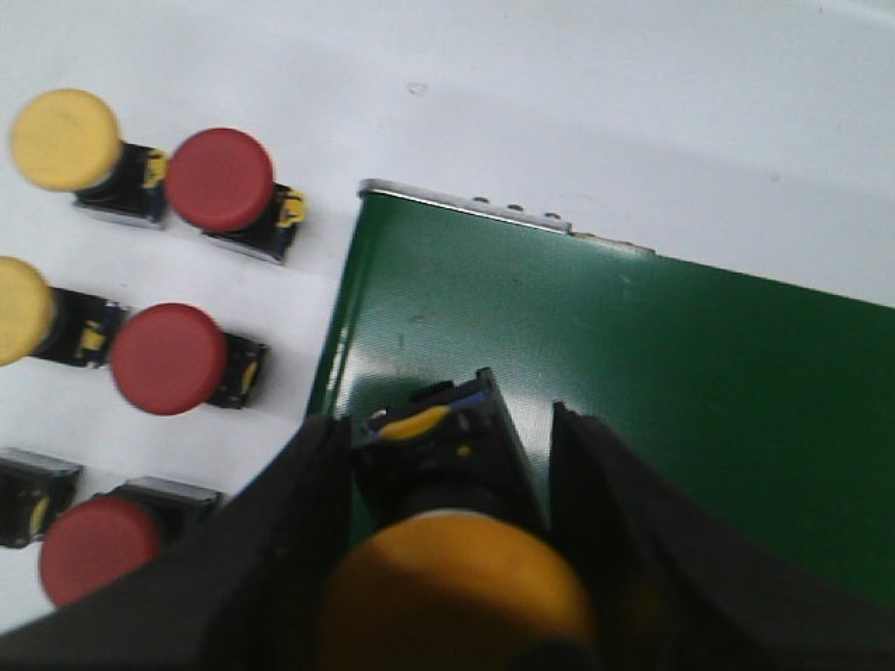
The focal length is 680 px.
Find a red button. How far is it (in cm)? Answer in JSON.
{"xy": [169, 352], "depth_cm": 23.3}
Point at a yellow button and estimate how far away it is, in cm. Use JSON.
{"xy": [66, 143], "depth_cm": 24.3}
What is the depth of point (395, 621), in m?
0.09
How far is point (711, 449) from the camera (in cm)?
24.6
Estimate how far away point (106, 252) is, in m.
0.31
